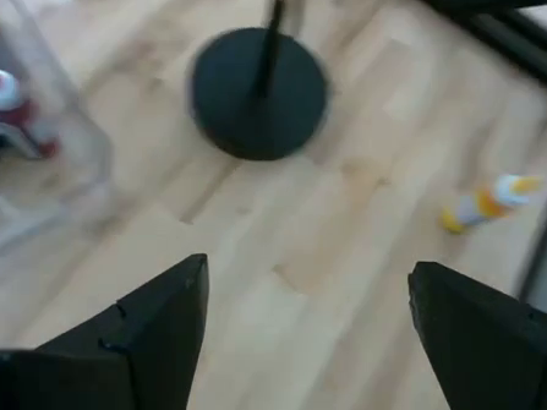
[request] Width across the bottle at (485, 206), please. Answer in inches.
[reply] Roughly 1.2 inches
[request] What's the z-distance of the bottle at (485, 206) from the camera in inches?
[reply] Roughly 14.7 inches
